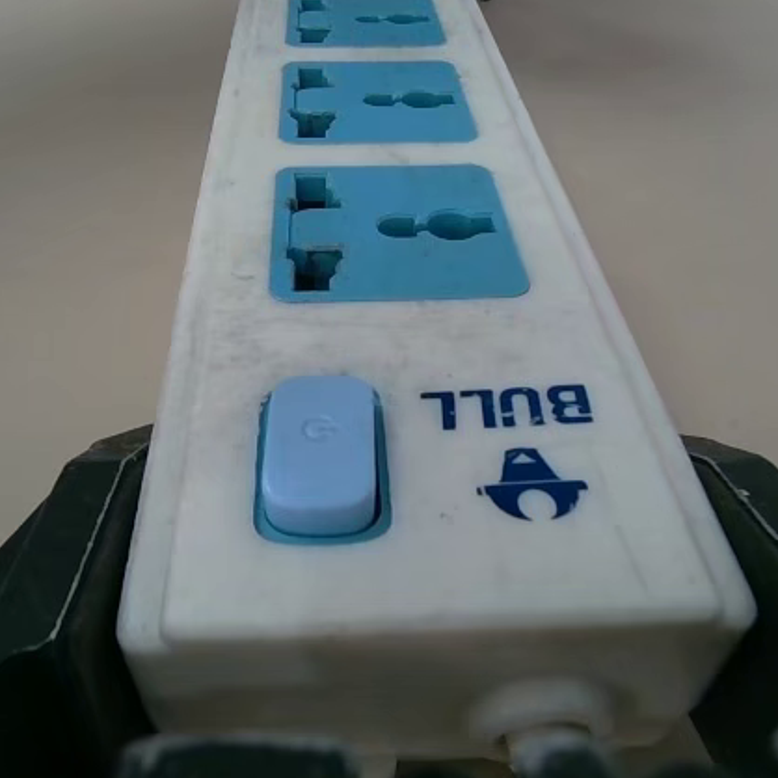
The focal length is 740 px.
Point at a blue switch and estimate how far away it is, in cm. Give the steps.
Location: (321, 455)
Endpoints: (320, 376), (320, 538)
Size in the image = 538 - 376 = 162 px
True size: about 1.6 cm
Distance from the camera = focal length * true size / size in the image = 740 * 1.6 / 162 = 7.3 cm
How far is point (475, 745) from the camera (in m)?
0.070
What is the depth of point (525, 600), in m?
0.061
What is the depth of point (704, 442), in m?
0.081
